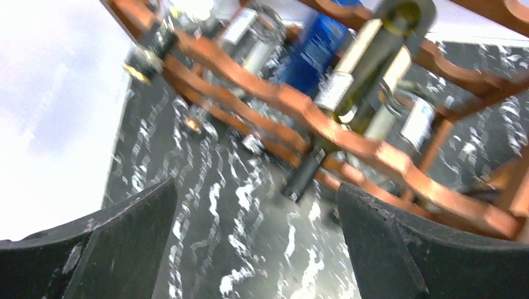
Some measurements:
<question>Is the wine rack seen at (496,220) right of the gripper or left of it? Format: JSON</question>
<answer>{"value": "right"}</answer>
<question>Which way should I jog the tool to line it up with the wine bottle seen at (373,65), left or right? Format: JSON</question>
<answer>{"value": "right"}</answer>
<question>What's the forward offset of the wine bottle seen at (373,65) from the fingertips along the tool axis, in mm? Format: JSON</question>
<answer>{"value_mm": 194}</answer>
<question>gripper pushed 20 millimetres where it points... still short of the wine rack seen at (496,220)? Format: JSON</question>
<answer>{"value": false}</answer>
